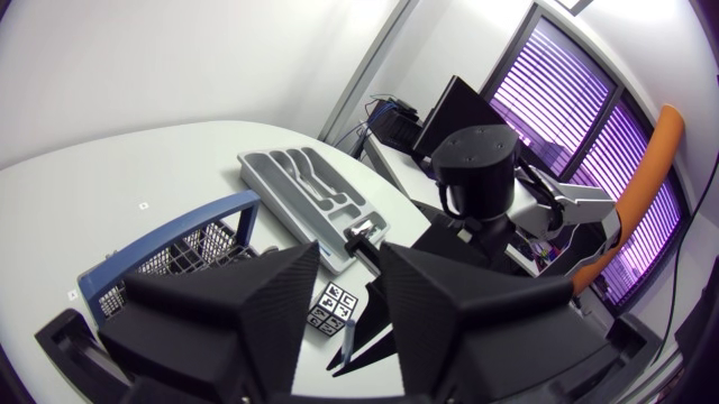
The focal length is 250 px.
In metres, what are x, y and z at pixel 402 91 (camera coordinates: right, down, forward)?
(0.478, -0.814, 2.126)

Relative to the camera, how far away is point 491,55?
1695 millimetres

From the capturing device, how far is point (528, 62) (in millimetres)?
1599

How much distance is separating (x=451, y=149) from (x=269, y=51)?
2.581 ft

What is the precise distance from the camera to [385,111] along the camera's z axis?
54.64 inches

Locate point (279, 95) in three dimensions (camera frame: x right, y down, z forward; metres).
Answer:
(-0.281, -0.352, 0.958)

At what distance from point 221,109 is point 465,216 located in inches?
32.06

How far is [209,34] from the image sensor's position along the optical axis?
522 mm

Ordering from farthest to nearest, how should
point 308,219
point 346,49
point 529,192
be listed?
point 346,49, point 308,219, point 529,192

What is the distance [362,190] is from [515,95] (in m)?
1.81

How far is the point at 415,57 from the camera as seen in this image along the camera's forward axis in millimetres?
1988

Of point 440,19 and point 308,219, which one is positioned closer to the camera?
point 308,219

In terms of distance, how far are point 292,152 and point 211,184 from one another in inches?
10.62

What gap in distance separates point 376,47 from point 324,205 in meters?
0.63

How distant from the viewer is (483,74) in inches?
70.08

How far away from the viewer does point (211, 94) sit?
678 mm

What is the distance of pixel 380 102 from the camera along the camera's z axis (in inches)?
57.90

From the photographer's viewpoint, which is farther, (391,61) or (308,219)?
(391,61)

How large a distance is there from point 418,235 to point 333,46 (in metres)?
0.85

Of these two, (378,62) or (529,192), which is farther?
(378,62)

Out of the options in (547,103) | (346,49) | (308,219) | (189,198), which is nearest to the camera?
(189,198)

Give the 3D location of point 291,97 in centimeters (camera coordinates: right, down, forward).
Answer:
(-24.4, -36.7, 102.5)

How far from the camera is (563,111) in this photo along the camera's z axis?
5.189ft
